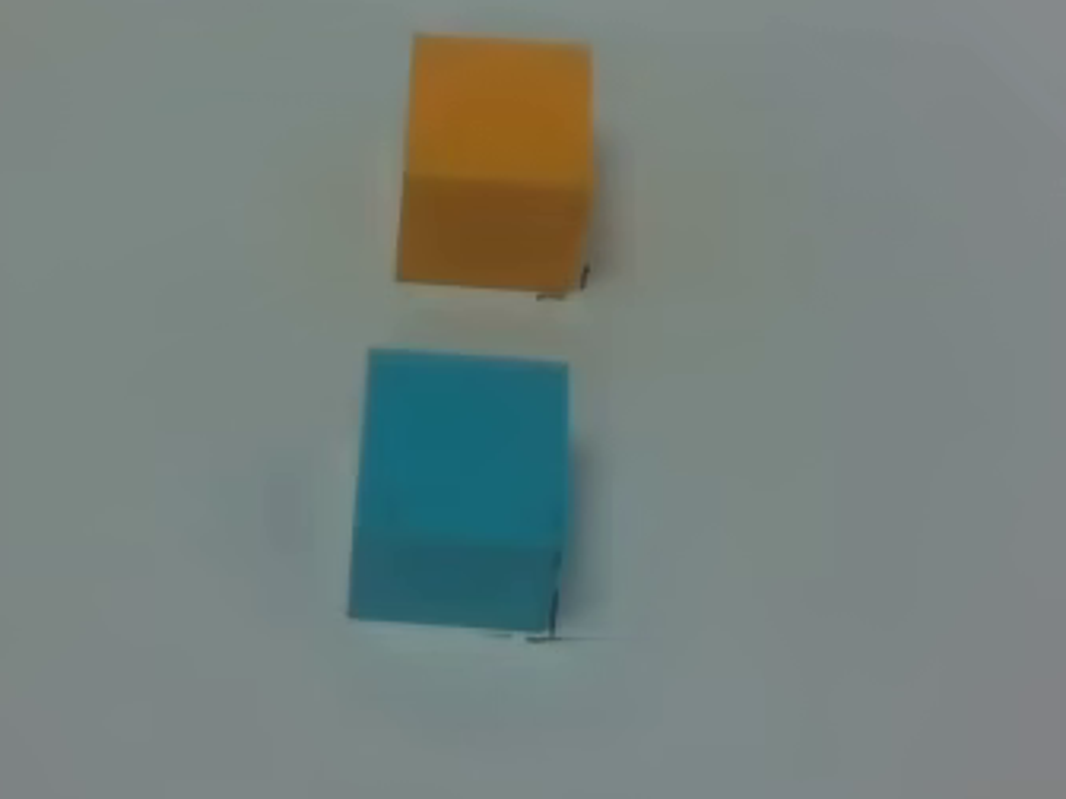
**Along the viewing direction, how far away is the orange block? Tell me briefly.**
Roughly 16.1 inches from the viewpoint.

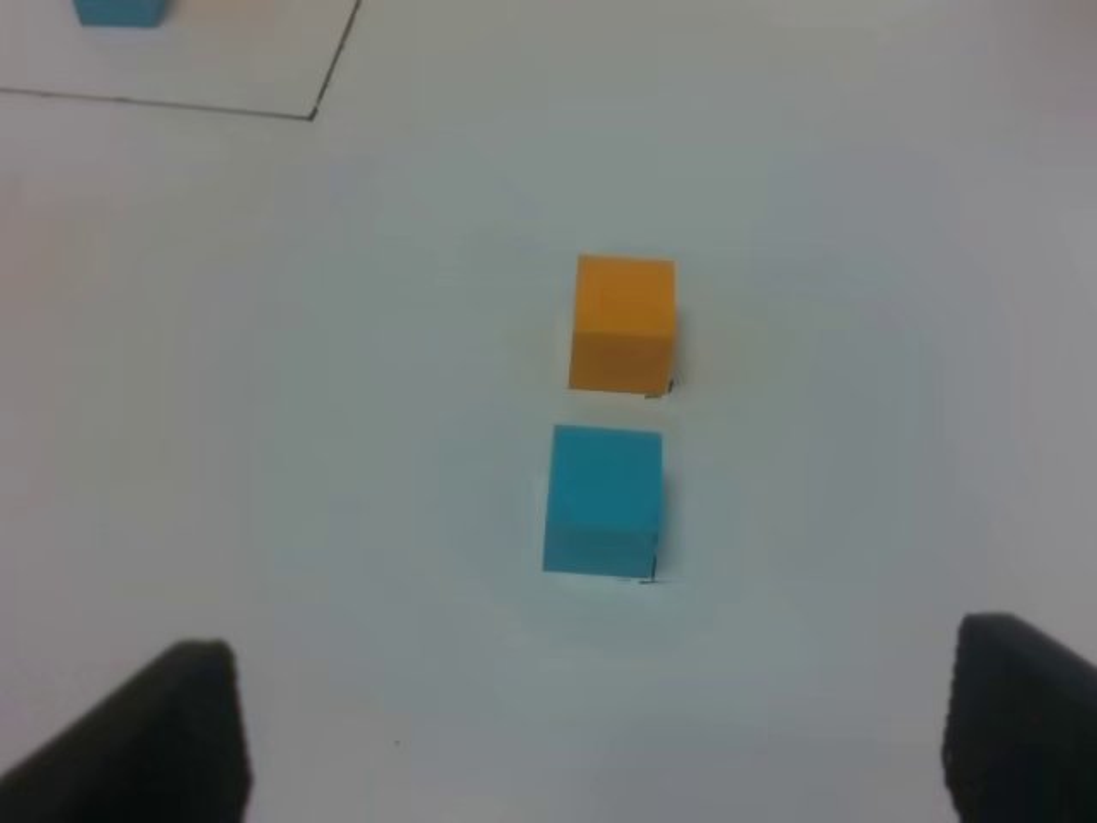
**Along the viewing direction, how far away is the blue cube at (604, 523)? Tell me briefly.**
Roughly 14.3 inches from the viewpoint.

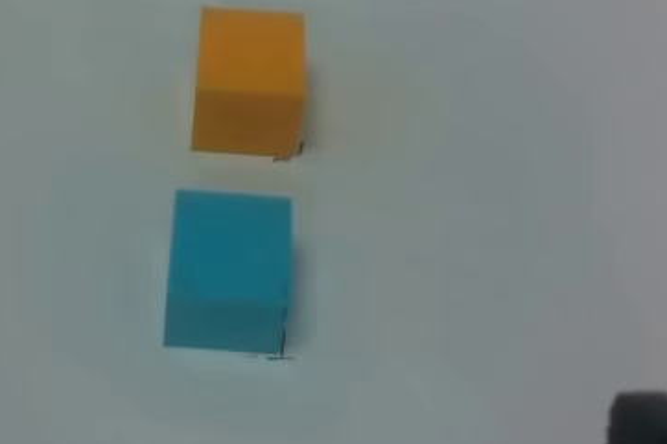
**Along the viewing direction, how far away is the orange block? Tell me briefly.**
Roughly 16.1 inches from the viewpoint.

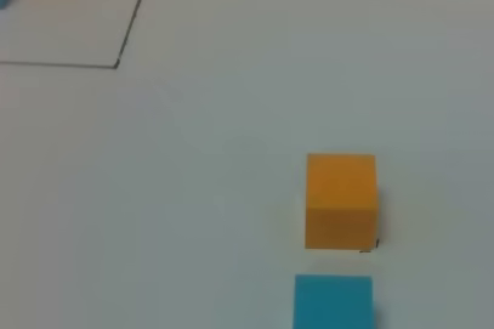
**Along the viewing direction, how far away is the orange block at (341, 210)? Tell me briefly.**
Roughly 16.1 inches from the viewpoint.

